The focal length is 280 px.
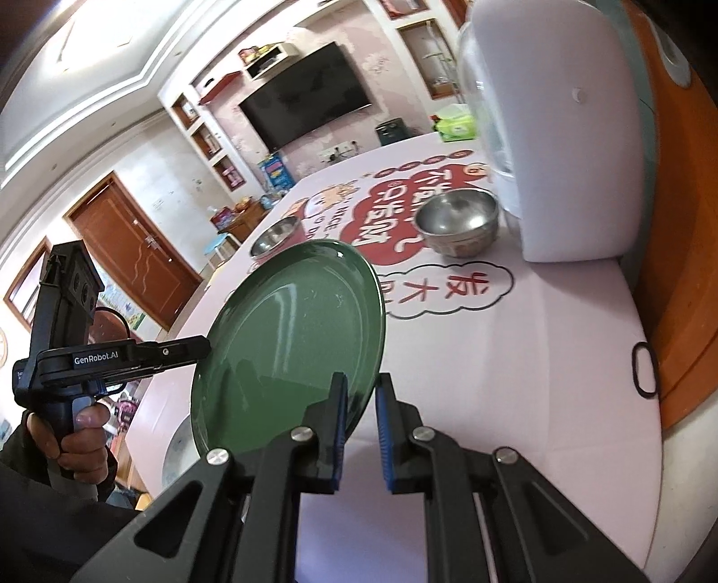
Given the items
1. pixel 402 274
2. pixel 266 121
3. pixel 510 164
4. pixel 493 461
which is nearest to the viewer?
pixel 493 461

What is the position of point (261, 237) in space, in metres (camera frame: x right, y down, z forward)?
(-0.209, -0.150, 0.542)

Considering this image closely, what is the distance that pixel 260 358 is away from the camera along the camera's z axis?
17.4 cm

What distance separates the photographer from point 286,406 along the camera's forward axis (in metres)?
0.142

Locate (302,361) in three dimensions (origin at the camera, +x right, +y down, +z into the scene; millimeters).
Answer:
(-33, 31, 153)

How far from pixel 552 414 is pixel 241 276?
663 mm

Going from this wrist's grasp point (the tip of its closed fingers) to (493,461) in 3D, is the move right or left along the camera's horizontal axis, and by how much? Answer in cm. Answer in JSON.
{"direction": "right", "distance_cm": 3.7}

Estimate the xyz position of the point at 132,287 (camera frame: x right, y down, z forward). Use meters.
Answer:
(-2.896, -0.265, 2.597)

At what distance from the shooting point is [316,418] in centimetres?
8.8

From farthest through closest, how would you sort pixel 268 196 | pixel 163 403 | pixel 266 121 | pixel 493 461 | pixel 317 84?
pixel 268 196 → pixel 266 121 → pixel 317 84 → pixel 163 403 → pixel 493 461

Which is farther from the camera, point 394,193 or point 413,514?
point 394,193

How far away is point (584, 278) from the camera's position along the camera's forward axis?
0.219m

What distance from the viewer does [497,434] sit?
0.590ft

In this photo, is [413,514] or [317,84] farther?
[317,84]

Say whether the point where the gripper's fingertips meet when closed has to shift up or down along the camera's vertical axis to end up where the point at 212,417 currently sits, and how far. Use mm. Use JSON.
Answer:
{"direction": "down", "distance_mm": 42}

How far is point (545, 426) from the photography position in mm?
163

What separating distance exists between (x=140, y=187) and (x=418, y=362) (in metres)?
4.044

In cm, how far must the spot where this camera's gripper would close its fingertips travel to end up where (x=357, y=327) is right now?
2.9

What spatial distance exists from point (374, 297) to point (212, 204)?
4328mm

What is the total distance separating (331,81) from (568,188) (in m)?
2.223

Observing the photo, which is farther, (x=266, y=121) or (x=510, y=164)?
(x=266, y=121)

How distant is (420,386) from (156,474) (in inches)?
18.16

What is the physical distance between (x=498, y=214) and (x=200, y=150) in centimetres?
316.2

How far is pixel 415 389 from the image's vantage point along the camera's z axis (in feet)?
0.797

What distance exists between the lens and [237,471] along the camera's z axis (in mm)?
63

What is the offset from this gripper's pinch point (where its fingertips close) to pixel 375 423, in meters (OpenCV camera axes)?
(0.013, 0.069, 0.108)

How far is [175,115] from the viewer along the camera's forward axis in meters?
1.919
